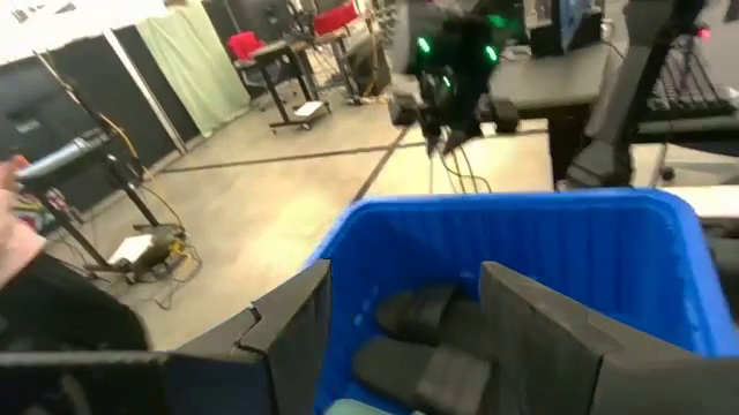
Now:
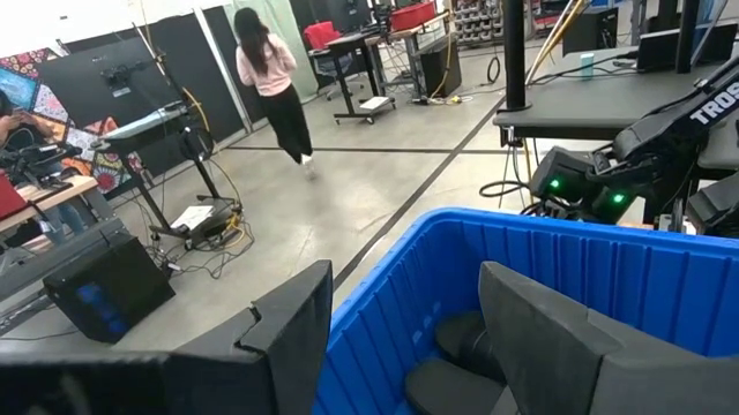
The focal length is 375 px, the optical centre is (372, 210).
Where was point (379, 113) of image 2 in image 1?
[315, 118]
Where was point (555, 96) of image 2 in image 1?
hidden
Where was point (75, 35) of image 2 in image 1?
out of view
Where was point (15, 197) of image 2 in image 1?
out of view
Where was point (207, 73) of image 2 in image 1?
[127, 96]
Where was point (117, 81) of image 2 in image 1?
[20, 115]
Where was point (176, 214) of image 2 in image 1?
[112, 249]
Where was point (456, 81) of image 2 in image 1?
[386, 79]
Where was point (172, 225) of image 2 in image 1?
[109, 260]
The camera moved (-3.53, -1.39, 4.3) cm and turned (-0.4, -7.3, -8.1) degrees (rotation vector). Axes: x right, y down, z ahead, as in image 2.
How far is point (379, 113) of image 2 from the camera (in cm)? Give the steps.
Same point in image 1: (315, 118)
Lens distortion: small
Without the rotation = (315, 118) rotated by (0.4, 7.3, 8.1) degrees = (377, 112)
Disparity in x = 377 - 379 = -2 px, too small to triangulate
Estimated depth ~ 453.5 cm
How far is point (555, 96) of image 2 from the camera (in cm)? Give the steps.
Same point in image 1: hidden, so can't triangulate
Estimated depth ~ 92.4 cm
